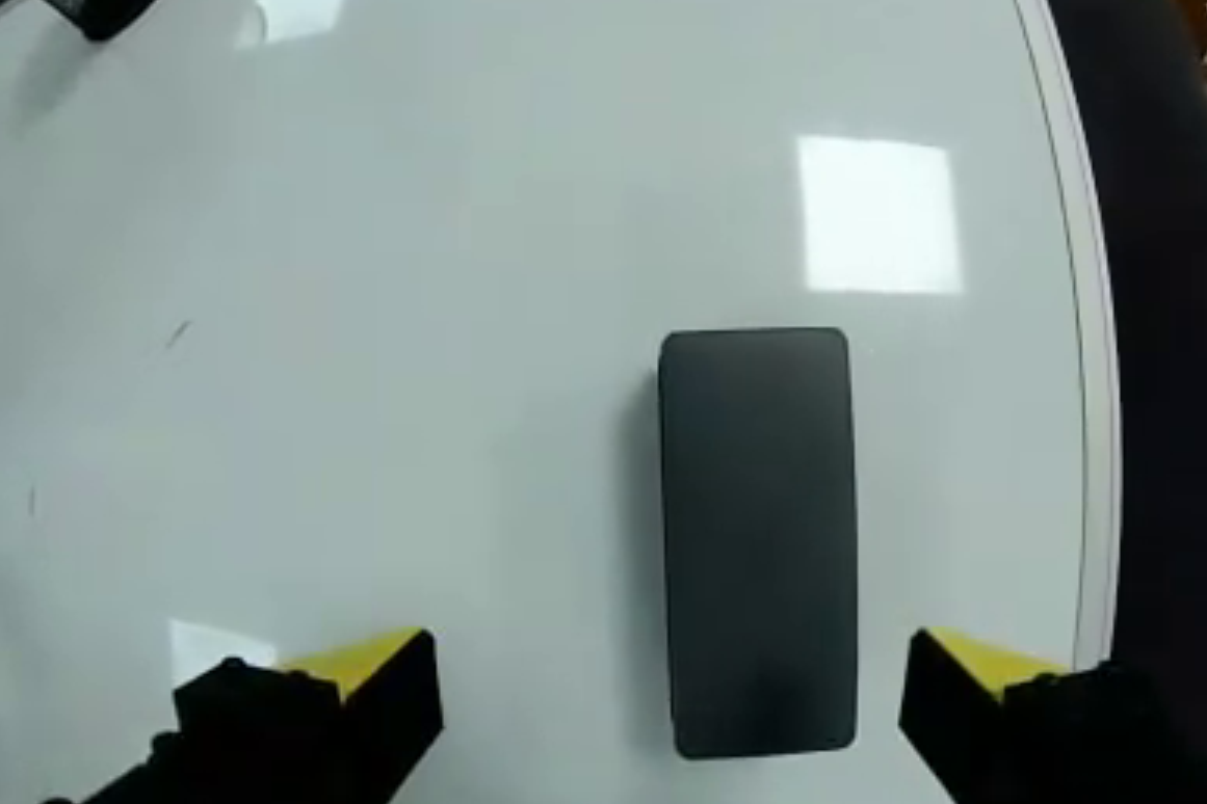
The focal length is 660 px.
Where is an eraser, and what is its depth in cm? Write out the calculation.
Position in the image: (762, 543)
Opposite edges: (666, 546), (856, 539)
Size in the image = √((856 − 666)² + (546 − 539)²) = 190 px
True size ≈ 4.6 cm
Distance from the camera = focal length × true size / size in the image = 660 × 4.6 / 190 = 16.0 cm
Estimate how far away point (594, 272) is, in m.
0.199
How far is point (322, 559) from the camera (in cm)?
19.4
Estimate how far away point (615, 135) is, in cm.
20.3
